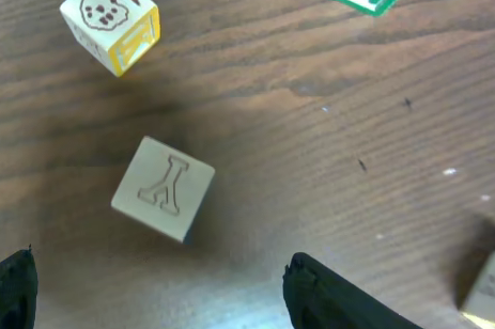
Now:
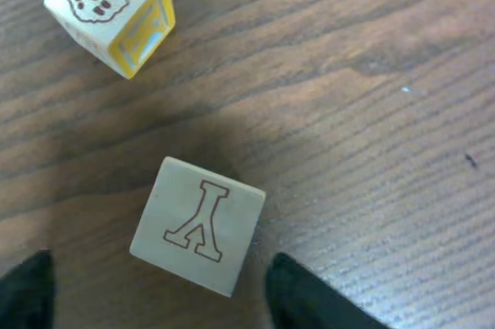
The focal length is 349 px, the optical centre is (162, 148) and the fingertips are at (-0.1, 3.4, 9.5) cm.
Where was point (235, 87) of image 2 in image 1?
[201, 93]
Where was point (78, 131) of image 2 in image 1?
[72, 114]
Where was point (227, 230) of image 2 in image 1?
[184, 192]
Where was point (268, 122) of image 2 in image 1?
[223, 123]
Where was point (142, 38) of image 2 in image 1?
[134, 46]
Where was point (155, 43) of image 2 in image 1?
[142, 51]
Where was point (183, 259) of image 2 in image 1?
[151, 212]
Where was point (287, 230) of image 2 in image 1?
[230, 205]
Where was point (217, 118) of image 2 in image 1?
[185, 115]
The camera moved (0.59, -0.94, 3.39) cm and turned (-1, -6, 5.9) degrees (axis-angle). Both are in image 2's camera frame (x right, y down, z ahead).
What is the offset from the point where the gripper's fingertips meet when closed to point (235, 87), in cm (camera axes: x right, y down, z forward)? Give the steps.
Same point in image 1: (201, 93)
Lens distortion: small
Without the rotation = (201, 93) rotated by (1, 6, -5.9) degrees = (232, 80)
Disparity in y = 80 - 87 = -7 px, too small to triangulate
Depth: about 13.0 cm
Right of the camera = (x - centre x) * depth / focal length = (235 - 162) * 13.0 / 349 = 2.7 cm
Down from the camera = (y - centre y) * depth / focal length = (87 - 148) * 13.0 / 349 = -2.3 cm
From the fingertips = (right, down, depth) - fingertips = (2.7, -2.3, 13.0) - (-0.1, 3.4, 9.5) = (2.8, -5.7, 3.5) cm
Would closing now pinch that exact spot? no
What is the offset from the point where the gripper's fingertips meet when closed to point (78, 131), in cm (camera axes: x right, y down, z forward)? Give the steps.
Same point in image 1: (72, 114)
Lens distortion: small
Without the rotation = (72, 114) rotated by (1, 6, -5.9) degrees = (107, 116)
Disparity in x = 107 - 78 = 29 px
Pixels from centre = 107 - 162 = -55 px
Depth = (focal length * move right - pixels from centre * move ahead) / disparity = (349 * 0.59 - (-55) * 3.39) / 29 = (205.91 - (-186.45)) / 29 = 392.36 / 29 = 13.5 cm
Right of the camera = (x - centre x) * depth / focal length = (78 - 162) * 13.5 / 349 = -3.2 cm
Down from the camera = (y - centre y) * depth / focal length = (131 - 148) * 13.5 / 349 = -0.7 cm
From the fingertips = (right, down, depth) - fingertips = (-3.2, -0.7, 13.5) - (-0.1, 3.4, 9.5) = (-3.1, -4.1, 4.0) cm
Would closing now pinch that exact spot? no
